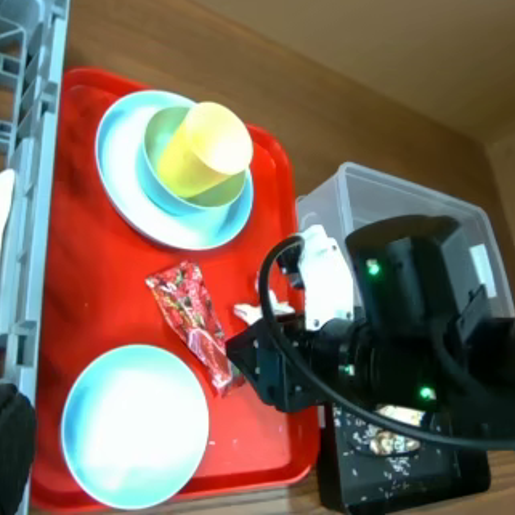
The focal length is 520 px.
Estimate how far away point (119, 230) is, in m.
0.496
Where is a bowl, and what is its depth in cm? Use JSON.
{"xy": [133, 417], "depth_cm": 43.0}
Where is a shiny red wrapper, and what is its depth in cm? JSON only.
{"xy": [177, 287], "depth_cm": 50.4}
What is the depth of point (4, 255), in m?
0.385
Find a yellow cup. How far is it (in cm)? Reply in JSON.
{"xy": [209, 151], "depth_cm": 48.4}
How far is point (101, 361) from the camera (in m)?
0.412
